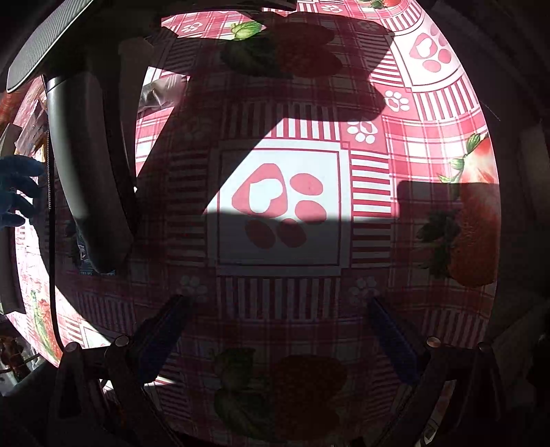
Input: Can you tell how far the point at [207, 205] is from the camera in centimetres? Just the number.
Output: 36.7
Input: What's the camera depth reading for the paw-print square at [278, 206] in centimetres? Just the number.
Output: 36.6
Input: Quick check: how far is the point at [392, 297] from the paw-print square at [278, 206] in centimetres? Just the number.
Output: 28.5
